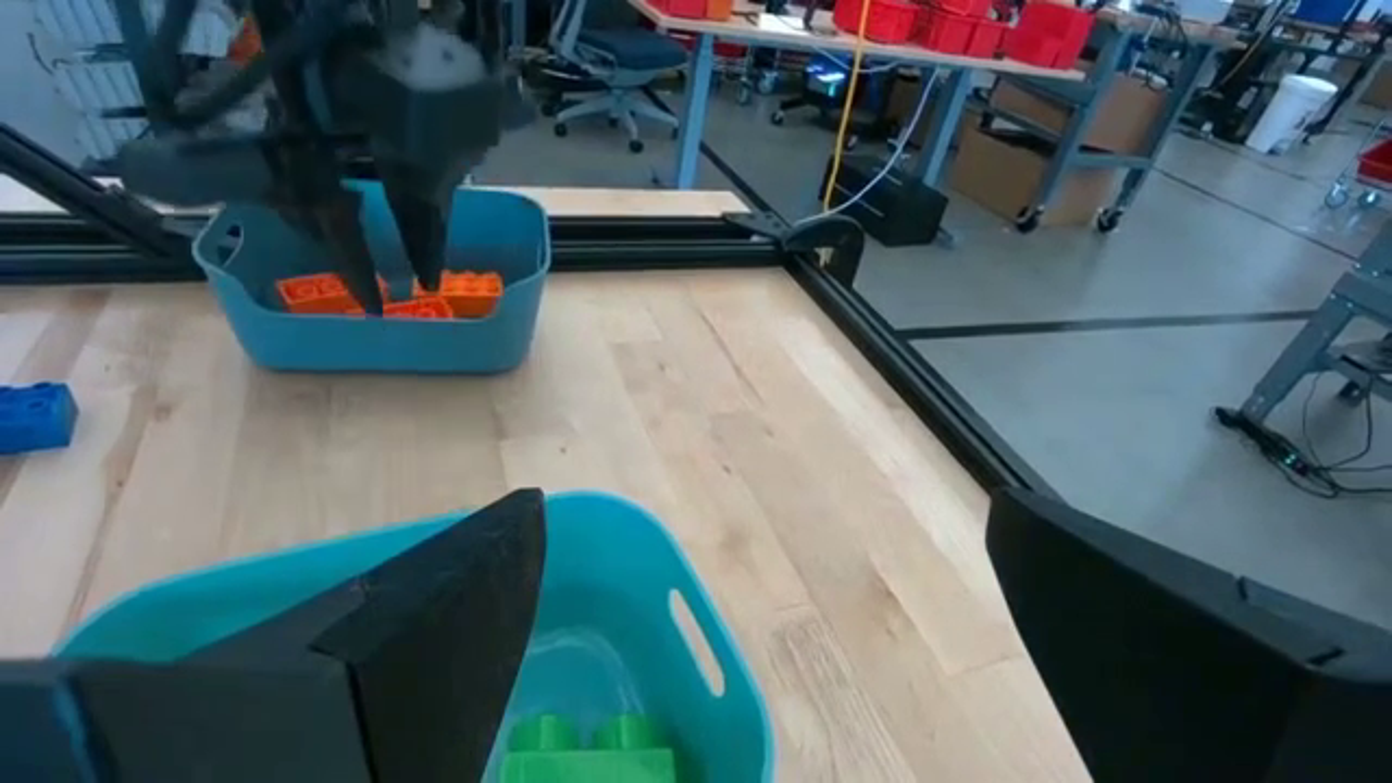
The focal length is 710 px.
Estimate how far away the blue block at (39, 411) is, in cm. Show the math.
Physical size ≈ 3.5 cm
Endpoints: (39, 383), (39, 449)
Size in the image = 449 - 383 = 66 px
Depth = focal length * physical size / size in the image = 710 * 3.5 / 66 = 37.7 cm
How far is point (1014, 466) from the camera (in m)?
0.462
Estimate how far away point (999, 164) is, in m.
3.543
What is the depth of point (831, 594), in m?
0.377
